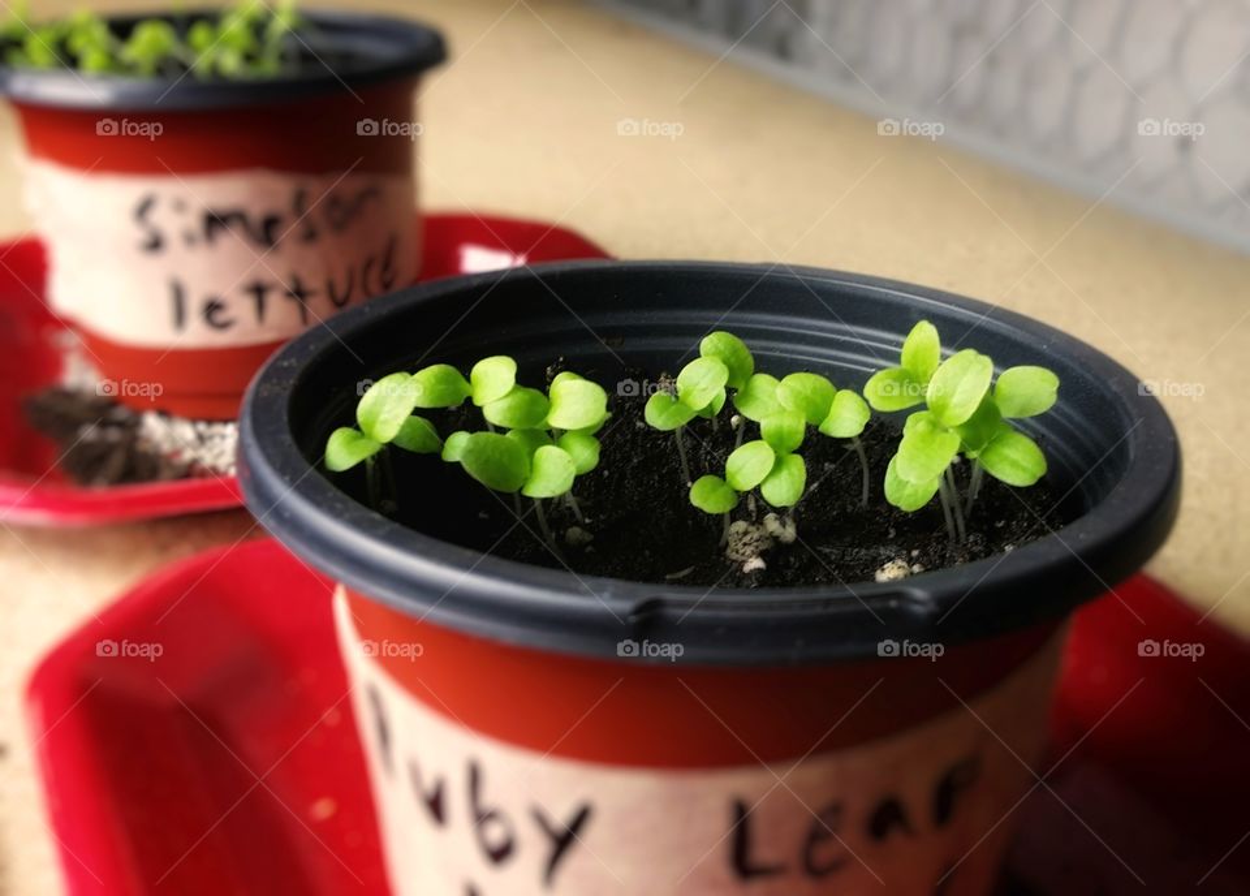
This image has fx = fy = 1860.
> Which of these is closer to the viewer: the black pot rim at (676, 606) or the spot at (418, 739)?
black pot rim at (676, 606)
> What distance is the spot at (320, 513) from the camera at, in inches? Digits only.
9.9
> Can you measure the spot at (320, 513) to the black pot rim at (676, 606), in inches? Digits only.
2.0
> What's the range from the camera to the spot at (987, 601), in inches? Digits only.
9.3
